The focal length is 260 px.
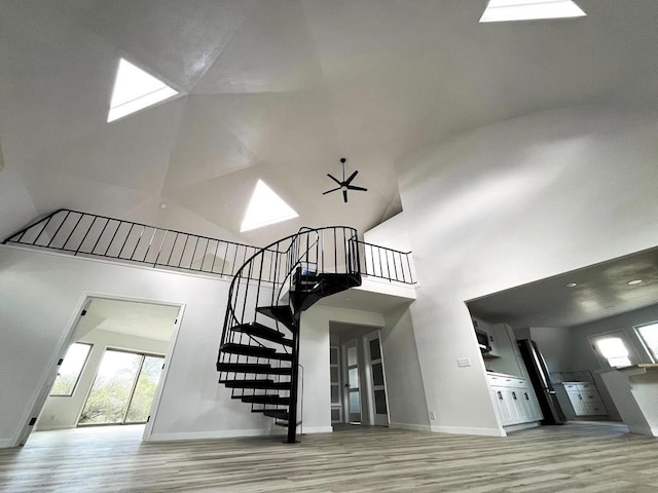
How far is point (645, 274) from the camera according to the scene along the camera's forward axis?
3848mm

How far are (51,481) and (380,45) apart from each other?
6015 mm

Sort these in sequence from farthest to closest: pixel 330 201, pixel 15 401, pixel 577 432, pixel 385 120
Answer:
pixel 330 201 > pixel 385 120 > pixel 577 432 > pixel 15 401

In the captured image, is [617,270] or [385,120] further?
[385,120]

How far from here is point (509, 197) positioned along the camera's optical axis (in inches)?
166

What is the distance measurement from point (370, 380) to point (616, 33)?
6.76 meters

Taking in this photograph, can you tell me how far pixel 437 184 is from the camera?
5.56m

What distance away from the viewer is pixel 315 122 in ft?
18.1

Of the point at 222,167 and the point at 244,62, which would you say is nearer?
the point at 244,62

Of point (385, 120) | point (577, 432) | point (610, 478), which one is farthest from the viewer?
point (385, 120)

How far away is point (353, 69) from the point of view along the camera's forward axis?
465 cm

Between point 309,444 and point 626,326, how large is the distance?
23.8ft

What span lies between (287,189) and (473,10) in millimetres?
4771

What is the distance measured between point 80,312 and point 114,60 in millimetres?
3550

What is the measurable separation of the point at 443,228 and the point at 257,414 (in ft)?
15.2

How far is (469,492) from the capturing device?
4.44ft

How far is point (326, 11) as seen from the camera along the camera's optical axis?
3.83 m

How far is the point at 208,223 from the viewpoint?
265 inches

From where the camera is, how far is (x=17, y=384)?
3.22 meters

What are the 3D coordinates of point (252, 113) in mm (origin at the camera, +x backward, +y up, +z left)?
(-5102, 2581, 1485)

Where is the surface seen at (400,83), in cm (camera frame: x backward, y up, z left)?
(-486, 301, -132)

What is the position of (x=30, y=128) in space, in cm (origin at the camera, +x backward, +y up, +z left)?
(-338, 151, 383)

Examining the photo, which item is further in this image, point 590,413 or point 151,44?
point 590,413
